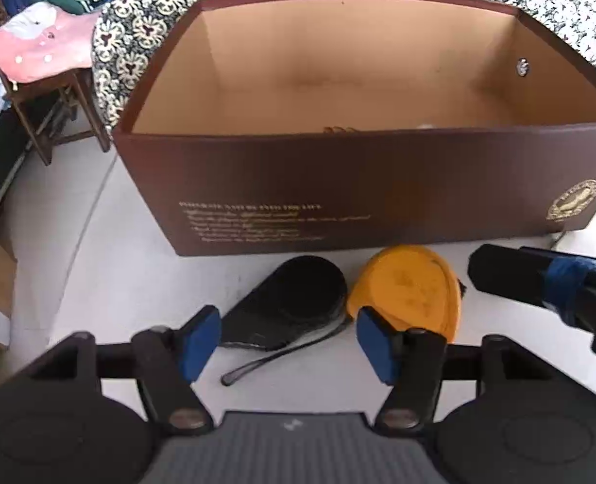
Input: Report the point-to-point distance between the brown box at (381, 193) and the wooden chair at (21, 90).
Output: 1539 millimetres
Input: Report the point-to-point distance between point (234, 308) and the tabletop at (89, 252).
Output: 136 millimetres
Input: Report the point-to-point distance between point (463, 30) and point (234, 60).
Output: 226 millimetres
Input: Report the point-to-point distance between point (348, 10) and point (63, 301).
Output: 335 millimetres
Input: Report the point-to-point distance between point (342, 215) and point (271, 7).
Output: 211 millimetres
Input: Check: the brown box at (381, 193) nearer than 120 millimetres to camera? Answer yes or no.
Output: No
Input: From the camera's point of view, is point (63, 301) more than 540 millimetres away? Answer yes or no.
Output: No
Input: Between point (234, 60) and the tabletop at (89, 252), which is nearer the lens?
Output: The tabletop at (89, 252)
